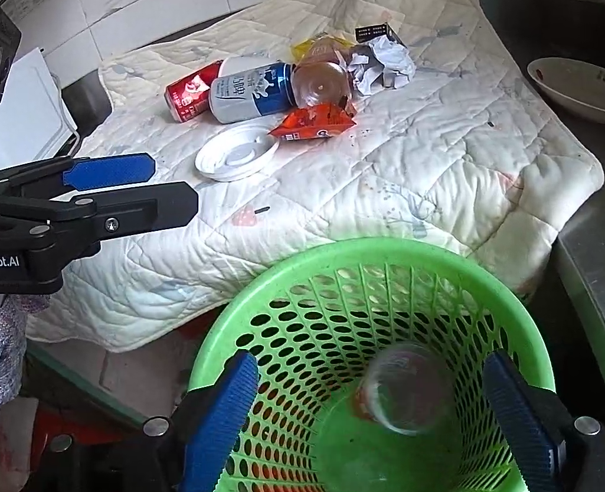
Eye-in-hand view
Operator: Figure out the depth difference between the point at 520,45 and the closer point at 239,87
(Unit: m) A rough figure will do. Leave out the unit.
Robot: 0.09
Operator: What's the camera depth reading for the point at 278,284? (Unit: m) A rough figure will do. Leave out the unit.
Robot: 0.32
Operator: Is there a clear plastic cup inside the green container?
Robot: Yes, a clear cup is inside the green container.
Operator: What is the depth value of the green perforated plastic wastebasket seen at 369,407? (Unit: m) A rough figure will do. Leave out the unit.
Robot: 0.34
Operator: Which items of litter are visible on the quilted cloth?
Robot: Cans, wrappers, crumpled paper, a white lid and a clear plastic item.
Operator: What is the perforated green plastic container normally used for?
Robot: It is normally used for holding waste or other household items.
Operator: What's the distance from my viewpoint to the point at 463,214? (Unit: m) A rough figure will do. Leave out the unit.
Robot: 0.29
